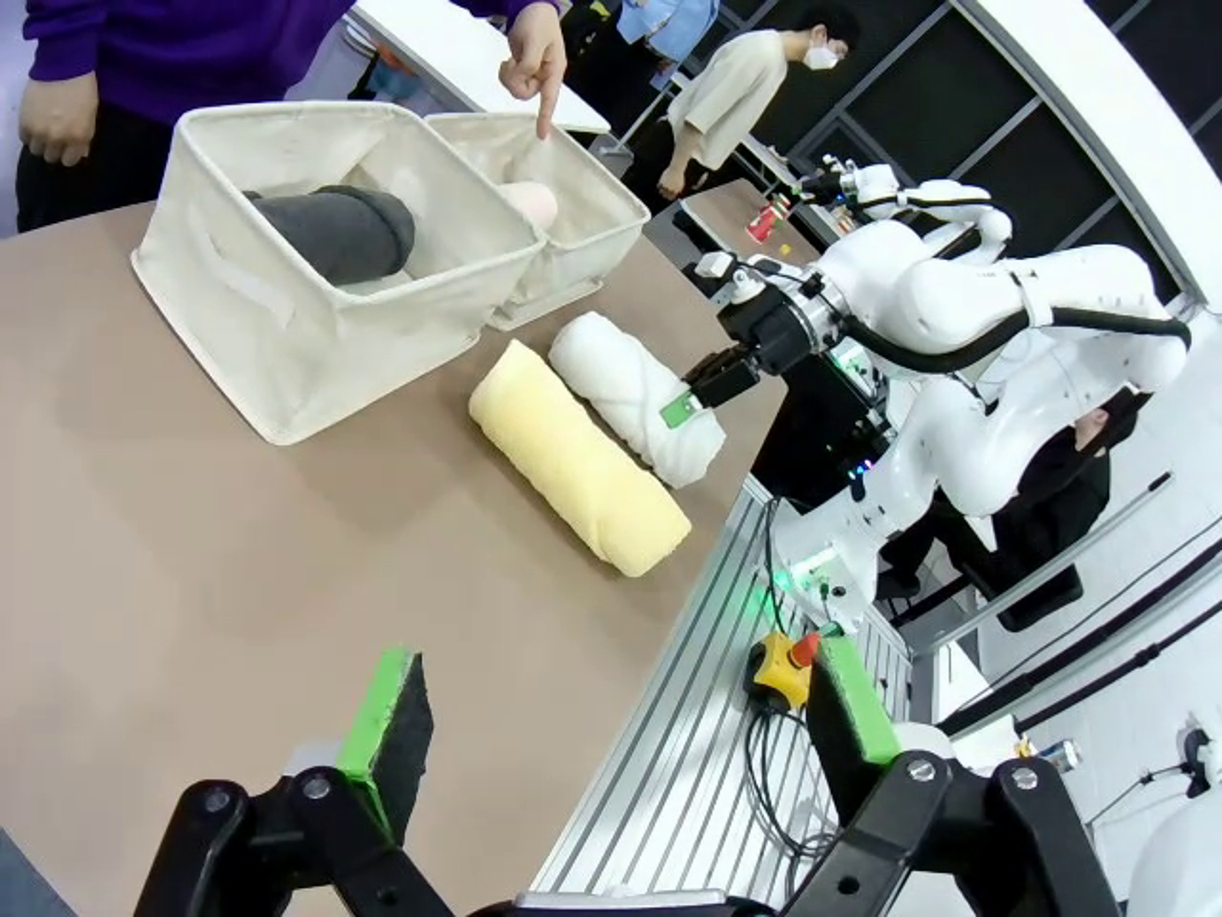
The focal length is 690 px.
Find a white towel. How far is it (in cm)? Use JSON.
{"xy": [631, 392], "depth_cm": 69.8}
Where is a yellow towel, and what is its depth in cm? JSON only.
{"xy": [573, 455], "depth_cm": 56.1}
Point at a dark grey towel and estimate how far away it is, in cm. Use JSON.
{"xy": [342, 226], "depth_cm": 51.5}
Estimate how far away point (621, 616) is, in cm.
57.2
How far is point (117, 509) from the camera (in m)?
0.337
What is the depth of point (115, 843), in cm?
23.7
